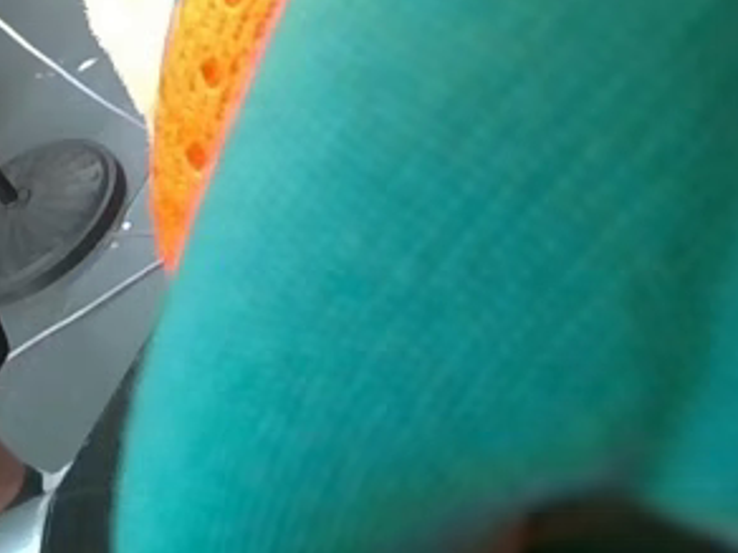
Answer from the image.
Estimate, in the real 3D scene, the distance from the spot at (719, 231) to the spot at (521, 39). Around 15 mm.
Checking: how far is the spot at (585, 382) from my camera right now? Around 58 mm.
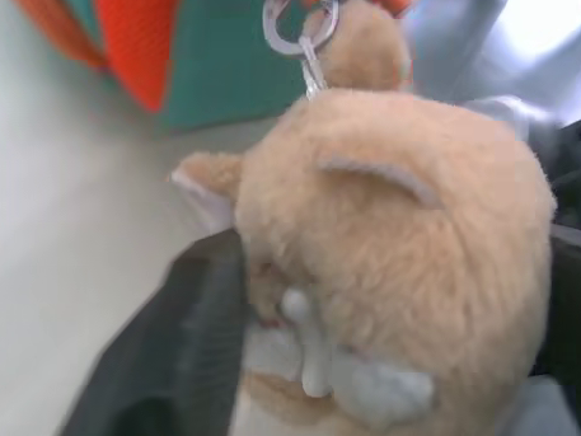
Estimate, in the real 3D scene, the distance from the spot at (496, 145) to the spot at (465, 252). Around 23 mm.
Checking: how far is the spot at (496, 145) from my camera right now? Around 84 mm.
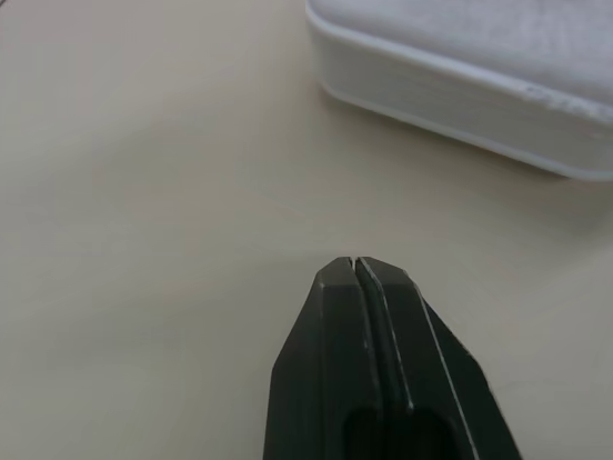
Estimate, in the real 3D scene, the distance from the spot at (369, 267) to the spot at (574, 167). Around 57 mm.
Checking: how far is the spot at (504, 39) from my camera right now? Around 87 mm.
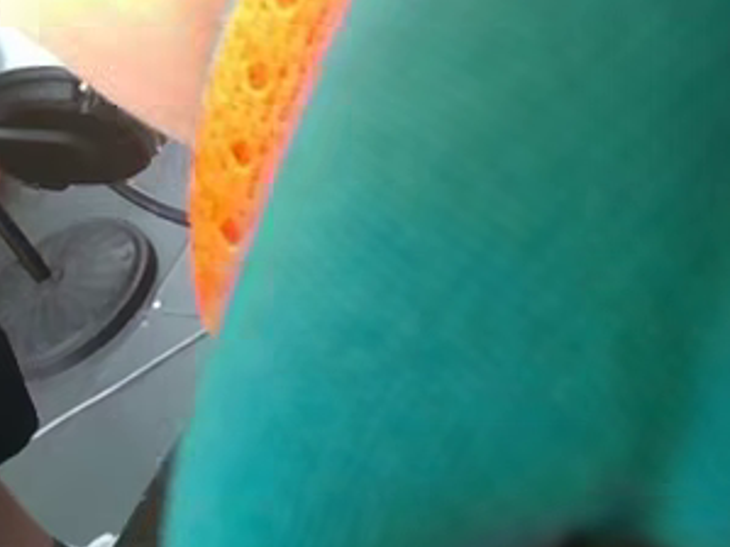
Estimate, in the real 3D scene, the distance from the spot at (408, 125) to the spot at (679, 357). Around 20 mm.
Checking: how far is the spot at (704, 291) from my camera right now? Around 55 mm.
